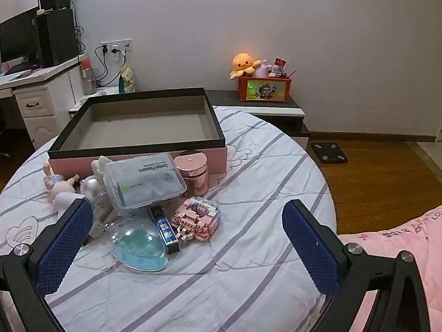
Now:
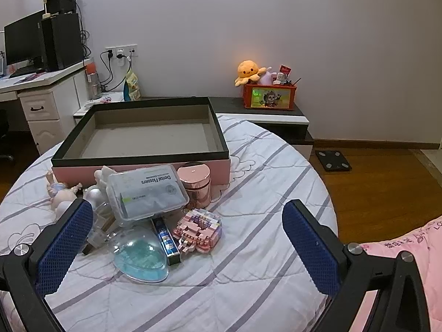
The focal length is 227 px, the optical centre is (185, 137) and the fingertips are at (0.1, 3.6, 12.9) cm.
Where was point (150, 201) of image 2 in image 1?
[148, 189]
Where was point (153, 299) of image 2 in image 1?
[154, 288]
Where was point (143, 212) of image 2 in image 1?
[141, 201]
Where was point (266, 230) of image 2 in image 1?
[265, 218]
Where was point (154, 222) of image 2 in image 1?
[152, 211]
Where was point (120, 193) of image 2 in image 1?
[118, 181]
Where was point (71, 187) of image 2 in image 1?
[69, 179]
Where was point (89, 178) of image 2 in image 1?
[86, 169]
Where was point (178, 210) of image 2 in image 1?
[175, 198]
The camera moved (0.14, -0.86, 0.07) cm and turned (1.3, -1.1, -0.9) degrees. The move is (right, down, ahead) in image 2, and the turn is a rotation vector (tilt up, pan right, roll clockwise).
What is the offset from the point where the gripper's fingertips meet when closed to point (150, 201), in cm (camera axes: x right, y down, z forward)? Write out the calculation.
Same point in image 1: (148, 189)
Lens distortion: small
With the camera's turn undone = (148, 189) rotated by (-1.3, 1.1, 0.9) degrees = (151, 194)
Disparity in y = 194 - 201 = -7 px, too small to triangulate
Depth by eye ~ 25.5 cm
Right of the camera ~ -4.1 cm
Down from the camera ~ 7.5 cm
Offset = (right, down, depth) - fingertips = (-4.1, 7.5, 25.5) - (0.1, 3.6, 12.9) = (-4.2, 3.9, 12.6) cm
Between the fingers? no
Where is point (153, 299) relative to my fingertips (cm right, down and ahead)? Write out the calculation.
Same point in image 1: (154, 288)
Lens distortion: too large to triangulate
Depth by eye ~ 18.5 cm
Right of the camera ~ -3.2 cm
Down from the camera ~ 16.3 cm
Offset = (right, down, depth) - fingertips = (-3.2, 16.3, 18.5) - (0.1, 3.6, 12.9) = (-3.3, 12.7, 5.6) cm
Between the fingers? no
